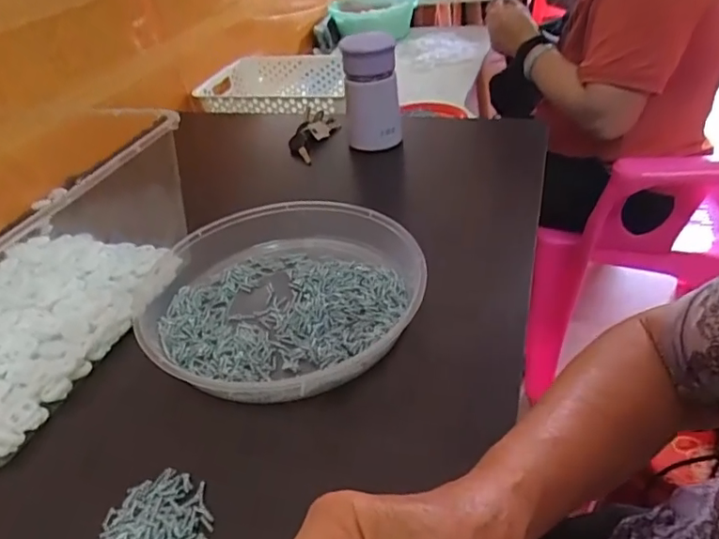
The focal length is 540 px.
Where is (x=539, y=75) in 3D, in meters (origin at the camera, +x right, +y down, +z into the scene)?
(0.335, -0.362, 1.014)

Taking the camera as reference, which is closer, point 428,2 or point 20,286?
point 20,286

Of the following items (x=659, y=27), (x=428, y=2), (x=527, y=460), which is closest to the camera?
(x=527, y=460)

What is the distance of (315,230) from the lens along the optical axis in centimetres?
54.7

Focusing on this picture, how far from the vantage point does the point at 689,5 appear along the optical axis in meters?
0.85

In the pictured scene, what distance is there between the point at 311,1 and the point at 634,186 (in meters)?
1.34

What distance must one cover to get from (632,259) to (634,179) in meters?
0.22

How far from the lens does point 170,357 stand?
0.42m

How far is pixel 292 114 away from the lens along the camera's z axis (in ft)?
3.02

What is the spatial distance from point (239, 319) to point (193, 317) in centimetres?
4.0

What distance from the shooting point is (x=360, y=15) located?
1489 mm

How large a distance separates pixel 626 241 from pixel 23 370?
0.96 meters

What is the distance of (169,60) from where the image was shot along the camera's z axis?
3.126ft

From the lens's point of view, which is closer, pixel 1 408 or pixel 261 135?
pixel 1 408

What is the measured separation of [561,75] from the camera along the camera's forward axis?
38.36 inches

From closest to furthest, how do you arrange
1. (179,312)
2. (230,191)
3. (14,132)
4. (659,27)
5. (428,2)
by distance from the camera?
1. (179,312)
2. (14,132)
3. (659,27)
4. (230,191)
5. (428,2)

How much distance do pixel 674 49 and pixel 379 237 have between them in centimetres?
67.7

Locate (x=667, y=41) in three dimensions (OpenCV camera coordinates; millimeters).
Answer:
(489, -362, 862)

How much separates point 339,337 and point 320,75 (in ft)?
2.61

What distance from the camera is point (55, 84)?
743 millimetres

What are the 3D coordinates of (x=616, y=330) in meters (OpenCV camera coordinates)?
(0.170, 0.040, 0.359)

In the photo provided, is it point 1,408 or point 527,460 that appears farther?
point 1,408

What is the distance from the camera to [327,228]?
544 mm
